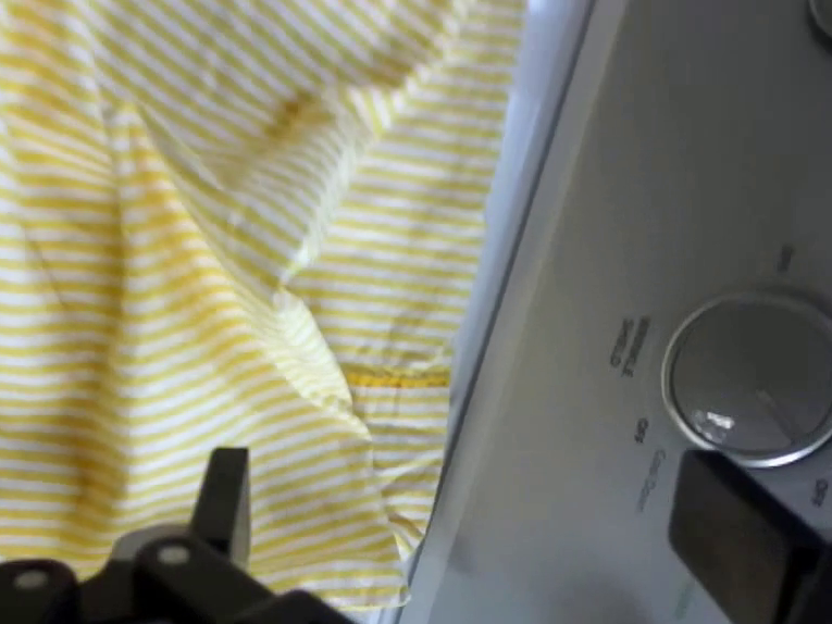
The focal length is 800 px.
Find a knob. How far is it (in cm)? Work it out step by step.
Pixel: (760, 377)
Edge pixels: (760, 292), (760, 468)
Apparent span = 468 - 292 = 176 px
Actual span ≈ 7.0 cm
Distance from the camera = focal length × actual span / apparent span = 800 × 7.0 / 176 = 31.8 cm
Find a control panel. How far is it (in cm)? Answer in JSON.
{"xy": [575, 325], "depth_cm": 37.2}
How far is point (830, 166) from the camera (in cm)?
31.2
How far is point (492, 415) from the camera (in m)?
0.40
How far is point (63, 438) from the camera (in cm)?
33.4
